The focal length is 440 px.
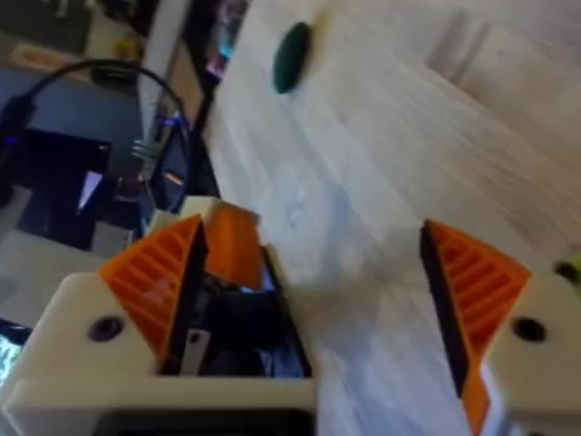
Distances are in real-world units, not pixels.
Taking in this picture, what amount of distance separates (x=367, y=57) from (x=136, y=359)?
376 mm

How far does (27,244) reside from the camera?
31.9 centimetres

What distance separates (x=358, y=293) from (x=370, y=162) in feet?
0.388

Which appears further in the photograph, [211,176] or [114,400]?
[211,176]

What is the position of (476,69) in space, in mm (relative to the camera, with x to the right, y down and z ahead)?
(130, -104, 304)

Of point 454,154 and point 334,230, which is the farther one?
point 334,230

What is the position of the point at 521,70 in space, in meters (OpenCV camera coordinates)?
(0.145, -0.093, 0.272)

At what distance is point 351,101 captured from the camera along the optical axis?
0.443 m

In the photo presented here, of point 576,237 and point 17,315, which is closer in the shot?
point 576,237

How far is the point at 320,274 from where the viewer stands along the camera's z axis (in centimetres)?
45.1

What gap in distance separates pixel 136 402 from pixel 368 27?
0.414 metres

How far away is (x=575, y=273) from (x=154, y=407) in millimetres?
195

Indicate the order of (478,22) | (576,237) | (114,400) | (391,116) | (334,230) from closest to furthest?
1. (114,400)
2. (576,237)
3. (478,22)
4. (391,116)
5. (334,230)

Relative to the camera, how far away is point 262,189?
2.023ft

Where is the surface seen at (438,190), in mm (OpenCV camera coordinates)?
(108, -20, 319)

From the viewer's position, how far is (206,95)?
142.7cm

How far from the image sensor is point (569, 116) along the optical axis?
0.787 ft

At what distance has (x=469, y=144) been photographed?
0.988ft

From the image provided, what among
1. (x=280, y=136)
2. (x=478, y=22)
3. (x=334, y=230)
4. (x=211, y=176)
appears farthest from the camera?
(x=211, y=176)

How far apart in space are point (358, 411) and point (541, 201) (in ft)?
0.736

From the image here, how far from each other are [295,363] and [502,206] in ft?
0.878

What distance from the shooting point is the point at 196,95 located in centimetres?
149.0

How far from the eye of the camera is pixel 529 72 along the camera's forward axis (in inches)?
10.48
